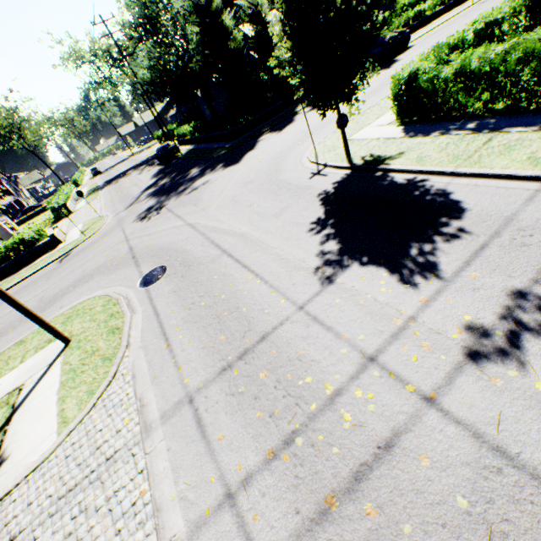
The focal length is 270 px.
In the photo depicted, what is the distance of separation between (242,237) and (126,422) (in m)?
5.86

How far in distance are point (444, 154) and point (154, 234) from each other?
39.0ft

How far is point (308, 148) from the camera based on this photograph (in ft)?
44.4

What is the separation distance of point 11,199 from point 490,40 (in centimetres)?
6553

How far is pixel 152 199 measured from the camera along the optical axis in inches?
744

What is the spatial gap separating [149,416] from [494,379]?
547 cm

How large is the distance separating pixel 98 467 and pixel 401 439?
16.1 ft

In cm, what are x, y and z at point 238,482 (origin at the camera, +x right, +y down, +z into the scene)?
(-42, 284, 362)

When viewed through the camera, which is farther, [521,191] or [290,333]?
[521,191]

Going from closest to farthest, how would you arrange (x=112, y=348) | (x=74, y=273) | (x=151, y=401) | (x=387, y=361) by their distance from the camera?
(x=387, y=361) < (x=151, y=401) < (x=112, y=348) < (x=74, y=273)

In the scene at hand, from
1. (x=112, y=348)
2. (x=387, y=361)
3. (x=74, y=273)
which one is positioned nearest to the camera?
(x=387, y=361)

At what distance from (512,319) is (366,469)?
2892 millimetres

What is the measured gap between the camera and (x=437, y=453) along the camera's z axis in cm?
306

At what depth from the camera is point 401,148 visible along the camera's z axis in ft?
29.9

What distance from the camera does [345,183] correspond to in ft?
29.7

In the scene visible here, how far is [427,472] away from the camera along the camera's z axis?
2.98m

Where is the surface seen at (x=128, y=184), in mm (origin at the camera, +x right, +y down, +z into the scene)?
(-15591, -9392, 29609)

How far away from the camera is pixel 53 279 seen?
14086mm

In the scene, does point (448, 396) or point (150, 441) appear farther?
point (150, 441)

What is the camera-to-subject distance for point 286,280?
6.43 meters

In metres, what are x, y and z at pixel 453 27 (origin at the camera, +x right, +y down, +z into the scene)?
(15.41, -20.47, 22.78)

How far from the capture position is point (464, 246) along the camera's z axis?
5.11 metres

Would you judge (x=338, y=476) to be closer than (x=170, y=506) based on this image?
Yes
